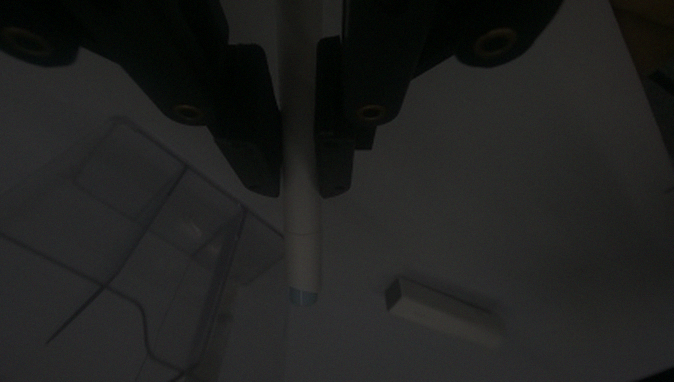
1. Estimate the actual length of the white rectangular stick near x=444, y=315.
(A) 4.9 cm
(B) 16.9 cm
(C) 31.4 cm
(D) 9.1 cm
(D) 9.1 cm
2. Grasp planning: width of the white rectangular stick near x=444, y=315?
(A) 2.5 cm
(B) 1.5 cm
(A) 2.5 cm
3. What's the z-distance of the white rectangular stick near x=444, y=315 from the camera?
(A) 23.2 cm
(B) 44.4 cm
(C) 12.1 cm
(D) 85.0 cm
(A) 23.2 cm
